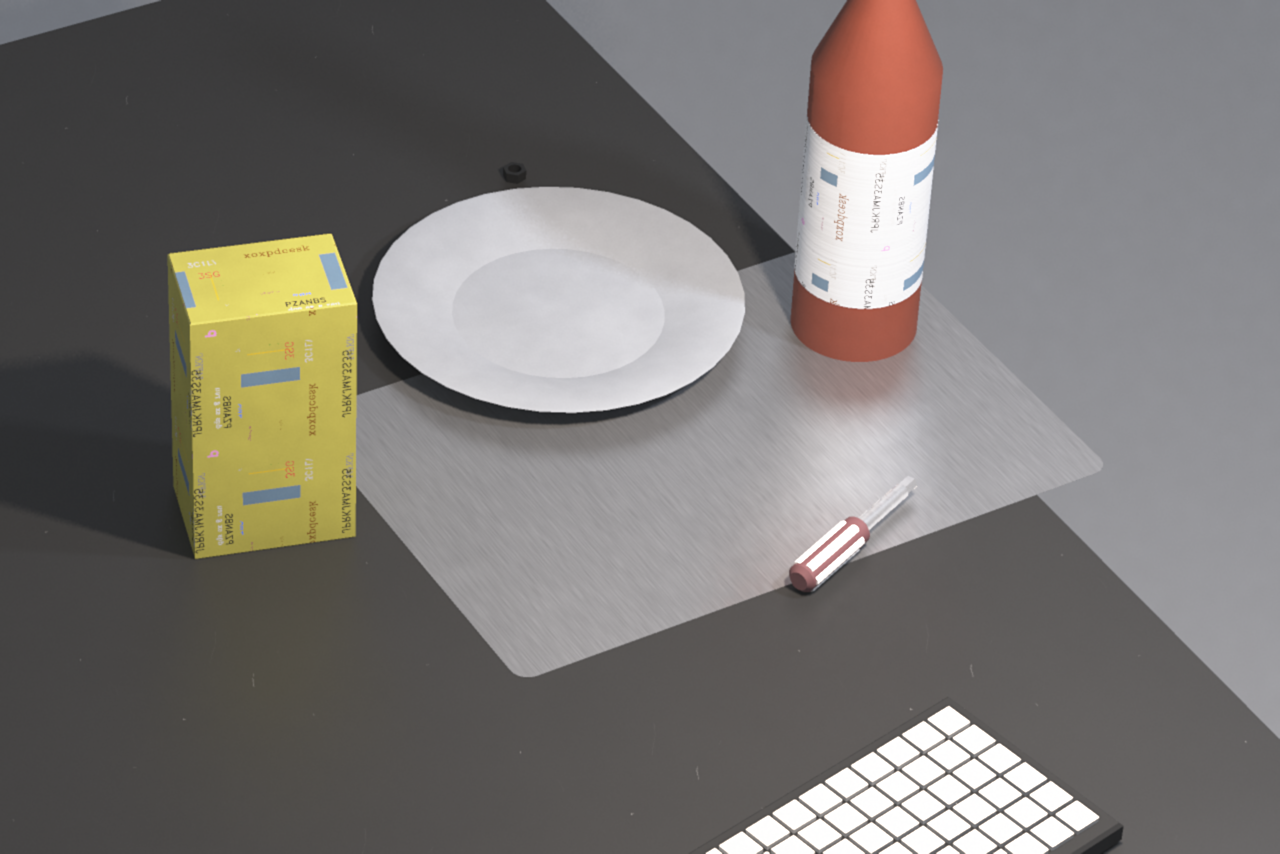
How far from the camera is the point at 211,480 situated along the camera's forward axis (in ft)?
8.32

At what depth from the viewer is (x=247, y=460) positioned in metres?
2.53

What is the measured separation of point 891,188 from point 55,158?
0.55 metres

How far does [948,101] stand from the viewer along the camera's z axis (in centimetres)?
406.2

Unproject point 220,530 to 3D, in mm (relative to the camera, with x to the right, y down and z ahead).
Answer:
(-232, 57, 2559)

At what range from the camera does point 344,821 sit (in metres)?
2.41

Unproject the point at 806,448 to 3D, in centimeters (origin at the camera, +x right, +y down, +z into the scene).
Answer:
(9.6, 1.2, 266.7)

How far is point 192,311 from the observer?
8.112ft

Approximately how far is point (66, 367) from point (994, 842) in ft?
2.13

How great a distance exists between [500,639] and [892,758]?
0.768ft

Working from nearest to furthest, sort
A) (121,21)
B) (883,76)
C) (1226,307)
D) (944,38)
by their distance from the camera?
(883,76)
(121,21)
(1226,307)
(944,38)

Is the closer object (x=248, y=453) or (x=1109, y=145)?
(x=248, y=453)

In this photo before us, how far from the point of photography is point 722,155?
3.98 metres

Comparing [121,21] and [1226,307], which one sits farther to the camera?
[1226,307]

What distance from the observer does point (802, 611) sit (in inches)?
100.59

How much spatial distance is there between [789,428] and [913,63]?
0.23 meters

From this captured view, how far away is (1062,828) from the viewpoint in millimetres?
2404
